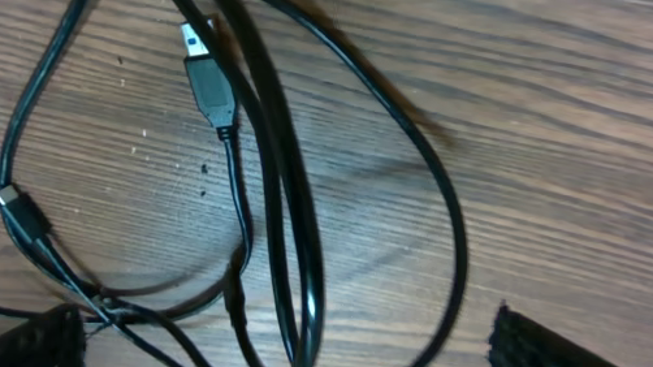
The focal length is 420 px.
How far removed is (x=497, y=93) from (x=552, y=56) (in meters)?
0.02

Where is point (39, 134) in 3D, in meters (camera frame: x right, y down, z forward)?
(-0.129, -0.022, 0.179)

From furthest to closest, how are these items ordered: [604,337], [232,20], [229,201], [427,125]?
[604,337], [229,201], [427,125], [232,20]

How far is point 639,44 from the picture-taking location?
15.3 cm

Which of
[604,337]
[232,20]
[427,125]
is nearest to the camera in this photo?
[232,20]

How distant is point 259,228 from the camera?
20.0cm

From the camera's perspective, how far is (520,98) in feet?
0.54

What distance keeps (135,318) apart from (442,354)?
0.17 metres

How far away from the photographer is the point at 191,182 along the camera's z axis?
18.9 cm

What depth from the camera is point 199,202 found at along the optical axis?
0.636 ft

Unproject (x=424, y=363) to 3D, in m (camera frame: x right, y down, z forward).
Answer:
(0.055, 0.102, 0.243)

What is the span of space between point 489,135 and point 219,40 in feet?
0.36

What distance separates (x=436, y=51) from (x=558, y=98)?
0.05 m

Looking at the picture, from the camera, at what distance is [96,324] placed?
0.24 meters

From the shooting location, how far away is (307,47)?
157mm

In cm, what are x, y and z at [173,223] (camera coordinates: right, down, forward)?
(-7.5, 1.9, 20.1)

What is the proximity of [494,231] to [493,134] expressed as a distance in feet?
0.16

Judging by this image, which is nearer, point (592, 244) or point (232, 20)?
point (232, 20)

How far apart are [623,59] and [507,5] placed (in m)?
0.05

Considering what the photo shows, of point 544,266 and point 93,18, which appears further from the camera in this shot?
point 544,266

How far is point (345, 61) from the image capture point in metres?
0.16

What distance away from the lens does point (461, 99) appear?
0.17 m

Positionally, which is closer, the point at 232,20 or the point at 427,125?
the point at 232,20
